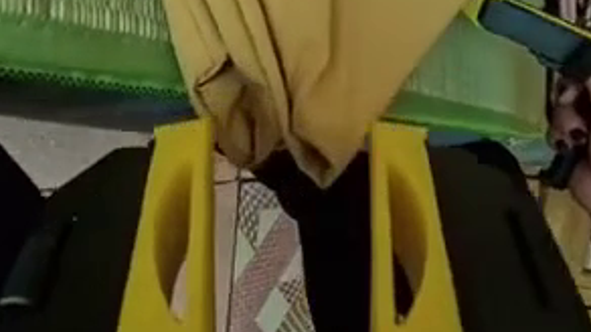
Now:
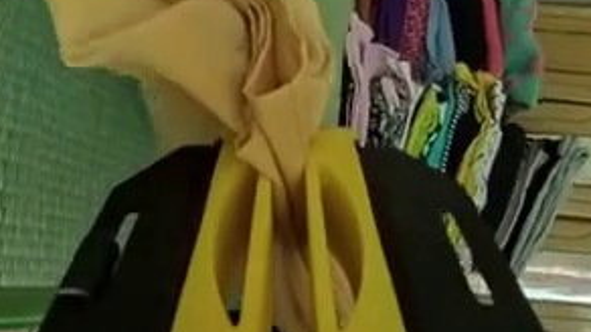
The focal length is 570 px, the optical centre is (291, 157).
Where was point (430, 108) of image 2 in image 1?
out of view
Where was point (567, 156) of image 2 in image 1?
out of view
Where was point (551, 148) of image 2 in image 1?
out of view
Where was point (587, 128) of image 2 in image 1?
out of view
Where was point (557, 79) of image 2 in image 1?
out of view
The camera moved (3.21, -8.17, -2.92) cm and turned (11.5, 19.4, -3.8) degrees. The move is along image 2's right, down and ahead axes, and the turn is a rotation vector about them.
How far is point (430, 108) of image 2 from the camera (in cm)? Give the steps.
Same point in image 1: out of view, so can't triangulate
Depth: about 127.1 cm
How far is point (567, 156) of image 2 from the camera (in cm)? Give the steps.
Same point in image 1: out of view, so can't triangulate
Depth: about 178.6 cm
